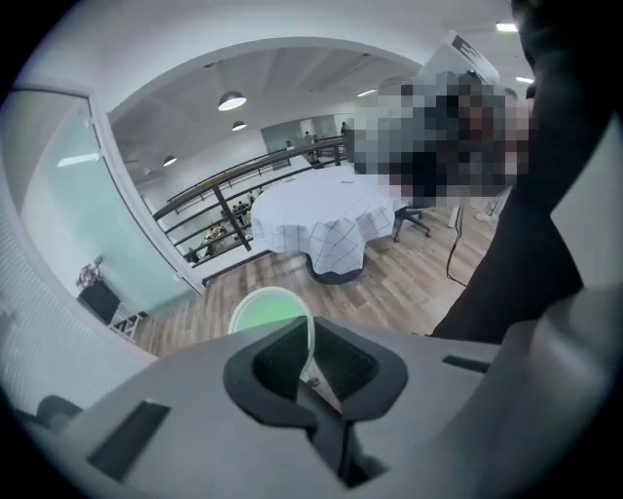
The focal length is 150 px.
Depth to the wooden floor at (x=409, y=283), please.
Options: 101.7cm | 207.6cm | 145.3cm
101.7cm
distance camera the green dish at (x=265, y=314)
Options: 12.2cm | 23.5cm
12.2cm
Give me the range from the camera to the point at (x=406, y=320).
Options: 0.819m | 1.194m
0.819m
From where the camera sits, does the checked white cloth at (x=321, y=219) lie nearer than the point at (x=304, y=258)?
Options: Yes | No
Yes
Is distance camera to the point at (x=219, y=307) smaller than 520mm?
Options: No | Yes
No
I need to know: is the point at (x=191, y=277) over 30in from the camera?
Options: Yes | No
Yes
